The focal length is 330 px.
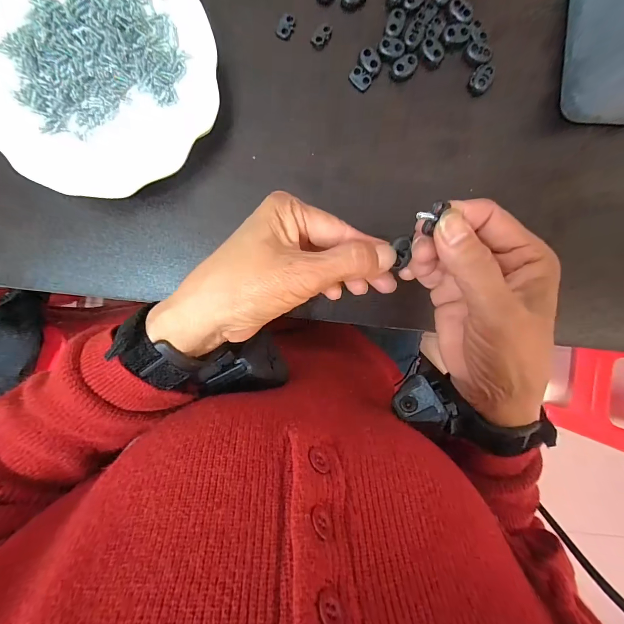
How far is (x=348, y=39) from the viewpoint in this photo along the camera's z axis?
0.263m

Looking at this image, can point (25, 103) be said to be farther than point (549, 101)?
No

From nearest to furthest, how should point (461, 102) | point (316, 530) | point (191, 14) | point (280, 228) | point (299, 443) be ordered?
point (316, 530) < point (299, 443) < point (280, 228) < point (191, 14) < point (461, 102)

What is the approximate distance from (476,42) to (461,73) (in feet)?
0.077

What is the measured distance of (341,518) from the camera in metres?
0.142

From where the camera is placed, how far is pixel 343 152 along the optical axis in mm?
270

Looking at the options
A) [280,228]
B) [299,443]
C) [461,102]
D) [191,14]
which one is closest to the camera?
[299,443]

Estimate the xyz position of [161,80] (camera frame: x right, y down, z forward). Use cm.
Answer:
(-11.8, -18.2, 25.4)

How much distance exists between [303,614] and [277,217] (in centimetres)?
16.8

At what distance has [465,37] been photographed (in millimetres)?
260

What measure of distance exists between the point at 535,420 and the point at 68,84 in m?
0.403

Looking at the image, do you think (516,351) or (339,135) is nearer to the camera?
(516,351)

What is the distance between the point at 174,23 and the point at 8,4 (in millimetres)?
118

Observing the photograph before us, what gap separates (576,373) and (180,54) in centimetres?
121.7

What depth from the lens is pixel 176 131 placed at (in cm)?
25.4

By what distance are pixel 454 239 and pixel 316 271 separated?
0.070m

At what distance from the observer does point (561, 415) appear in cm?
106.1

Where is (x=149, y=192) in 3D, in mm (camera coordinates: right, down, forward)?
(-134, -99, 268)

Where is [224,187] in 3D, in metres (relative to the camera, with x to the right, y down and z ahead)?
(-0.076, -0.108, 0.281)

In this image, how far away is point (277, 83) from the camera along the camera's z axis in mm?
268

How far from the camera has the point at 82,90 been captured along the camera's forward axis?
0.253 metres

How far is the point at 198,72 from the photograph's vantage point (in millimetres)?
250

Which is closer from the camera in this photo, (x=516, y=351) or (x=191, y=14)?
(x=516, y=351)
